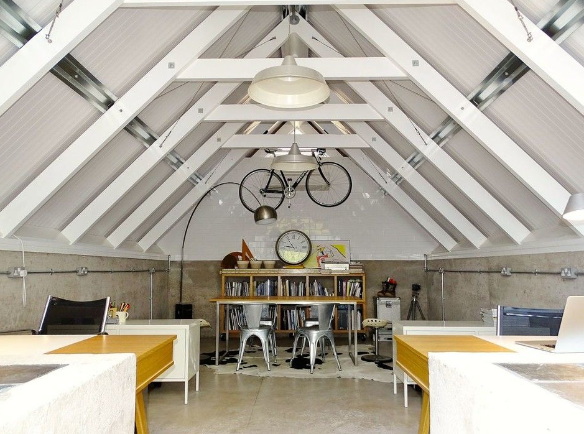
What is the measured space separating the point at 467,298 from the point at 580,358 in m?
4.50

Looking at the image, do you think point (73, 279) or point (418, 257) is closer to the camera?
point (73, 279)

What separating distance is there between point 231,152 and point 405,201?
9.84 ft

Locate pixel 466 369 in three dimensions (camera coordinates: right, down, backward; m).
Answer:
(0.65, 0.57, -1.67)

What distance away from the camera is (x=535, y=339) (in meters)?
2.59

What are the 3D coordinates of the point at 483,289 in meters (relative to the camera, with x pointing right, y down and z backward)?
(2.47, 0.93, -5.80)

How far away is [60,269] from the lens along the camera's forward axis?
4.71 m

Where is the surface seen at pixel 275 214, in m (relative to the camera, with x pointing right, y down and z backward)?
(-0.27, -0.04, -7.35)

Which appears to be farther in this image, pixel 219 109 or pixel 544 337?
pixel 219 109

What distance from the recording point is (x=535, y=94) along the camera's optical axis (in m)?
3.19

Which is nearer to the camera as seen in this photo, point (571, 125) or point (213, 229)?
point (571, 125)

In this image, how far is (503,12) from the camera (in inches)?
111

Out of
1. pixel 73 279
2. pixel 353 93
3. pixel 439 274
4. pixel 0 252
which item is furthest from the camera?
pixel 439 274

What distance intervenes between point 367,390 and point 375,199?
4.36 m

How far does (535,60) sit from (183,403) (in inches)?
153

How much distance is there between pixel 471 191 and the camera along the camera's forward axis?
15.9 ft

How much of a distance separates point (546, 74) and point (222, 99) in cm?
343

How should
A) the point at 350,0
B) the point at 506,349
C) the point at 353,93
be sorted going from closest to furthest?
the point at 506,349, the point at 350,0, the point at 353,93

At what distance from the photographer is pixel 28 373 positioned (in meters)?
1.68

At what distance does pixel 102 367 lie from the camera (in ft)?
5.74

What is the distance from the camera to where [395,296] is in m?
7.80

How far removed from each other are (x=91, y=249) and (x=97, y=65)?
103 inches

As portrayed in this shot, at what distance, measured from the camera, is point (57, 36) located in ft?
9.30
